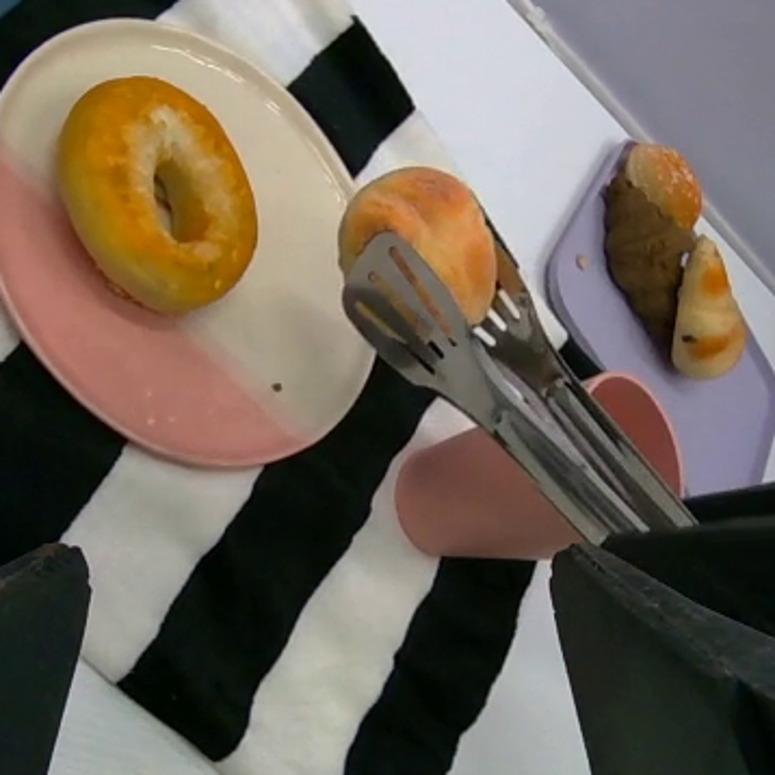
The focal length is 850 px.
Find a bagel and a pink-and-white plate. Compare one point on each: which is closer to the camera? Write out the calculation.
Bagel: at (137, 143), depth ~ 33.4 cm
Pink-and-white plate: at (239, 382), depth ~ 39.1 cm
Depths: 33.4 < 39.1
Closer to the camera: bagel
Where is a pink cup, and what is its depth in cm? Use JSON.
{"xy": [468, 501], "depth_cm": 41.4}
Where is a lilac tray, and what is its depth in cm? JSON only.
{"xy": [724, 418], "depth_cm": 73.0}
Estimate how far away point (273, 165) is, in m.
0.42
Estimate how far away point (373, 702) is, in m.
0.42
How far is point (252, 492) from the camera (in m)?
0.39
